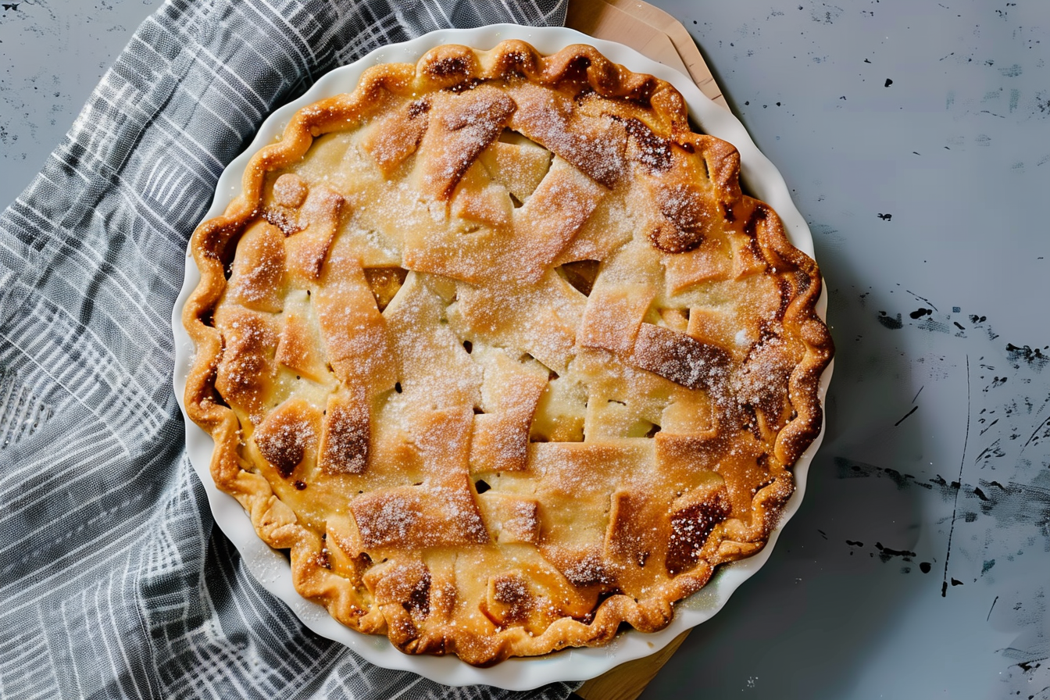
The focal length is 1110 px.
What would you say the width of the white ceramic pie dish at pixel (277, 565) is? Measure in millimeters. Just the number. 271
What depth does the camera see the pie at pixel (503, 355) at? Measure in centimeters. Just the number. 44.7
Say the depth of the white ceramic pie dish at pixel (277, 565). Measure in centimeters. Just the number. 45.3
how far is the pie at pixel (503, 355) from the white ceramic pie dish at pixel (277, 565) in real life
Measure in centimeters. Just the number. 12.6
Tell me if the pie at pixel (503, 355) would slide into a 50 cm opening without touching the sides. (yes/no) Yes
